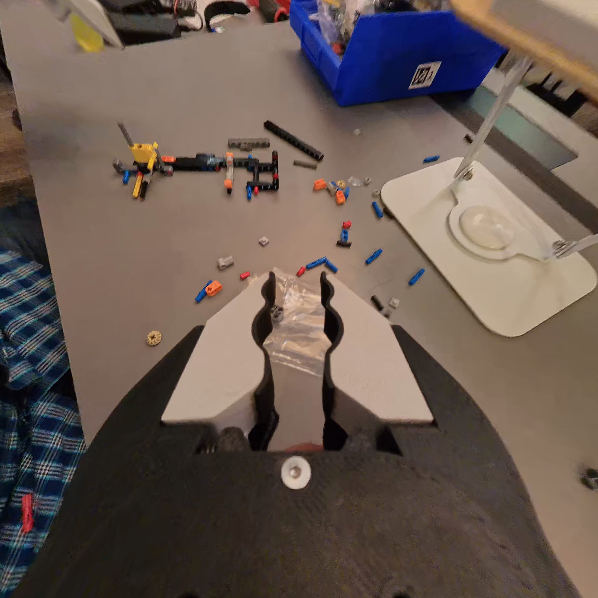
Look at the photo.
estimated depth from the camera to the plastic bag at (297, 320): 0.241 m
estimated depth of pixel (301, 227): 0.290 m
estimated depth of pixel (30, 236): 0.281 m
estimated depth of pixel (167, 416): 0.063 m
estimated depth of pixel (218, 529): 0.042 m
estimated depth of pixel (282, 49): 0.449 m
